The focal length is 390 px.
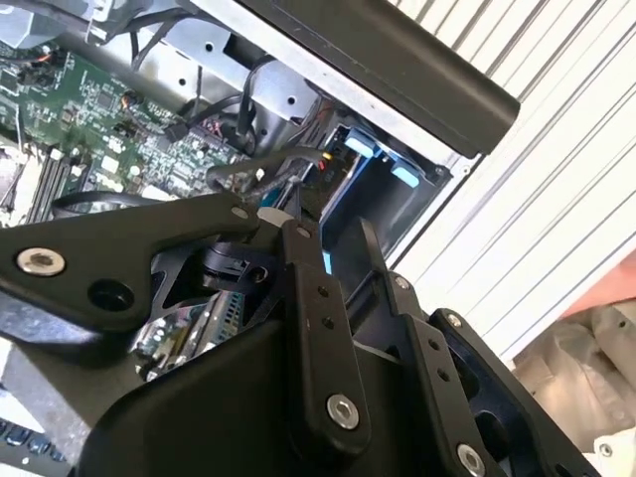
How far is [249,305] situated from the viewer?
11.2cm

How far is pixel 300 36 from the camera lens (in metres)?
0.183

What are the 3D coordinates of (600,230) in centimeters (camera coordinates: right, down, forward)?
(29.5, -0.8, 40.4)

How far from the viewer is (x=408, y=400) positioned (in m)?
0.080

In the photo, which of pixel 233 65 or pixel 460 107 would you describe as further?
pixel 233 65

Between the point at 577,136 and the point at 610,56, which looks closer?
the point at 610,56

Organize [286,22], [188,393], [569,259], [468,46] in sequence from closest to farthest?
[188,393] → [286,22] → [468,46] → [569,259]

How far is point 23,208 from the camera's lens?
1.242ft

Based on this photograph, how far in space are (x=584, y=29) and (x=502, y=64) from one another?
0.226 ft

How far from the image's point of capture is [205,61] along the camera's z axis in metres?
0.253

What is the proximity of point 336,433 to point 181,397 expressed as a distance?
24 millimetres

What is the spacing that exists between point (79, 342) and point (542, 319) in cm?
50.3

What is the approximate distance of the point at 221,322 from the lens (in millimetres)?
298

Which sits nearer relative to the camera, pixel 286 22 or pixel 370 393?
pixel 370 393

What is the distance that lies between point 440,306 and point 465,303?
0.093ft

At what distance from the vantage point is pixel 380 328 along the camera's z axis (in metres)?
0.107

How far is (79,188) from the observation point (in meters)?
0.364

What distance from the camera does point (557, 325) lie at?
0.721 m

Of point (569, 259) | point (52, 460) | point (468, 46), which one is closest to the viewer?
point (468, 46)

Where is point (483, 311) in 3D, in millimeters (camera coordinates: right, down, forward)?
(193, 86, 454)

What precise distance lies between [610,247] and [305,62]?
400mm

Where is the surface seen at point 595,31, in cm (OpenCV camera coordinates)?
(23.4, -17.4, 32.7)

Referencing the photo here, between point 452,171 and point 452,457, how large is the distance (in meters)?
0.172
